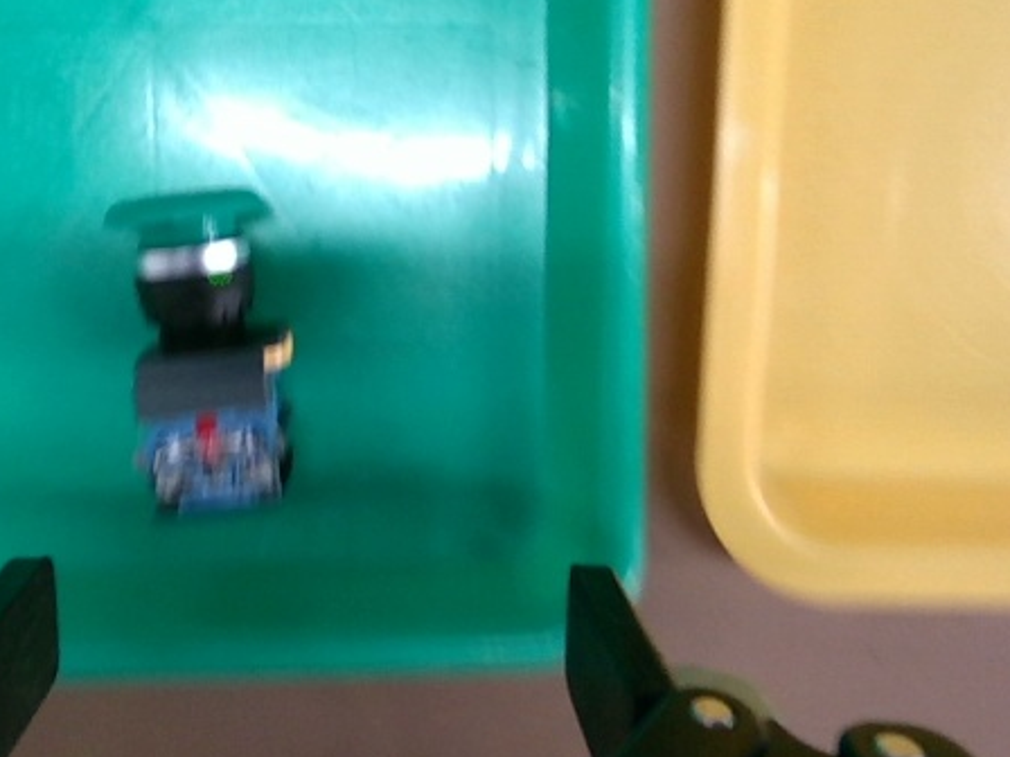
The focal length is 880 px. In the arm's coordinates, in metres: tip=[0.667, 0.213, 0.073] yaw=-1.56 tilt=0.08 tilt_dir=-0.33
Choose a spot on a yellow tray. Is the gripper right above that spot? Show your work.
Yellow tray: at (896, 451)
Going straight down, the gripper lands at: (328, 475)
Gap right in the image ≈ 0.162 m
Gap up in the image ≈ 0.002 m
Image right, in the arm's axes = (cos(yaw), sin(yaw)) = (cos(-1.56), sin(-1.56)) = (0.011, -1.000)
Image up, in the arm's axes = (-sin(yaw), cos(yaw)) = (1.000, 0.011)
Move = gap right × image right + gap up × image up = 0.162 × (0.011, -1.000) + 0.002 × (1.000, 0.011) = (0.004, -0.162) m
Goal = tip + move = (0.667, 0.213) + (0.004, -0.162) = (0.671, 0.051) m
Distance to move = √(0.004² + (-0.162)²) = 0.162 m
Lined up (within 0.02 m)? 0.162 ≥ 0.02, so no
